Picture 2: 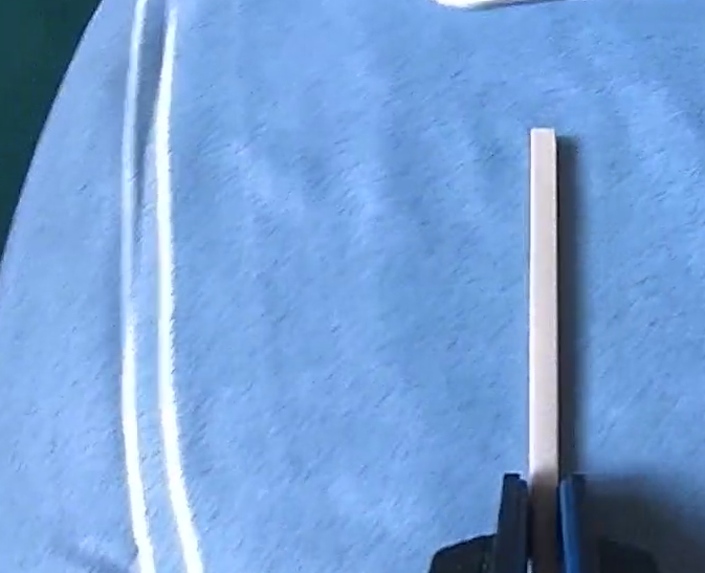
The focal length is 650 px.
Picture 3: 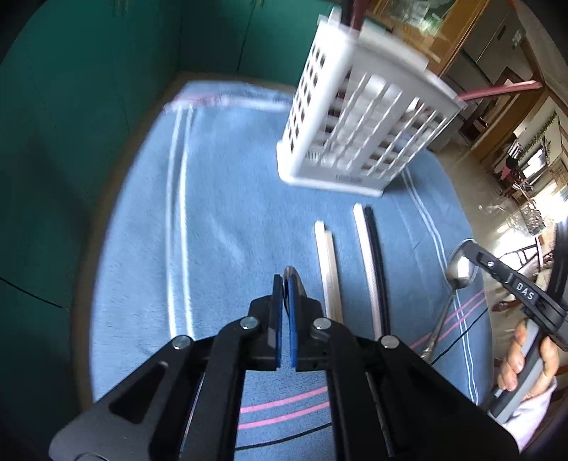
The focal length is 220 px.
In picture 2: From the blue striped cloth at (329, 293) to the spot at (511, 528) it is 3.2 inches.
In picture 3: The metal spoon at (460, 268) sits 6.9 inches from the camera.
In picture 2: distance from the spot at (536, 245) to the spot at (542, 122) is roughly 1.7 inches
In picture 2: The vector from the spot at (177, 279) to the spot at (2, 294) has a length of 2.9 inches.
